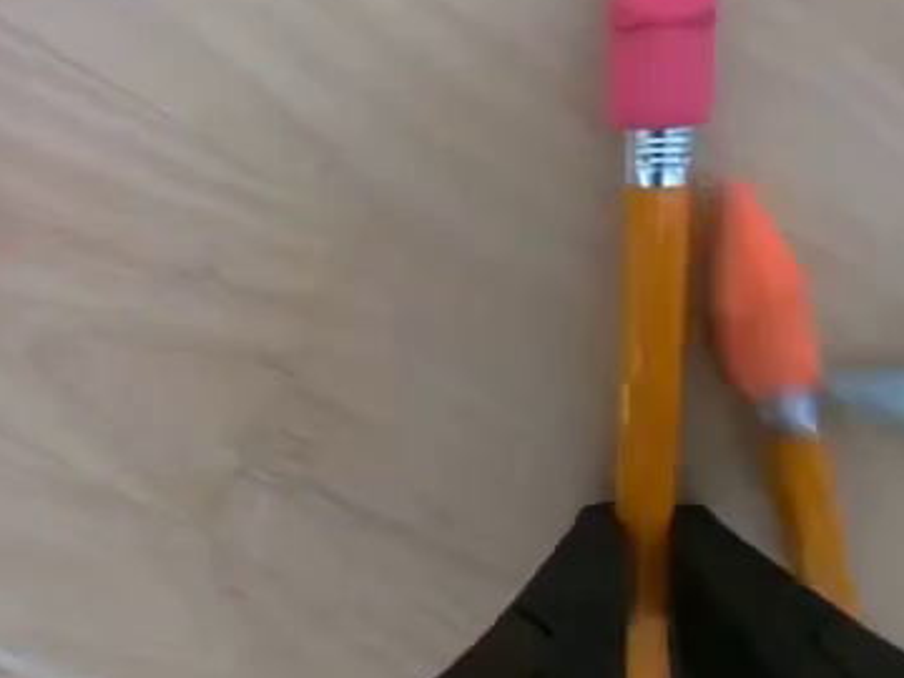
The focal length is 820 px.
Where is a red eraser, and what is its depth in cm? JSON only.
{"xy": [651, 21], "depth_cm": 8.2}
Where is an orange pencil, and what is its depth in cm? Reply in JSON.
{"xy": [759, 285], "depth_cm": 9.2}
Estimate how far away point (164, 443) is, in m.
0.105
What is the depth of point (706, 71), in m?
0.084
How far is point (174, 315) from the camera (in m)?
0.100
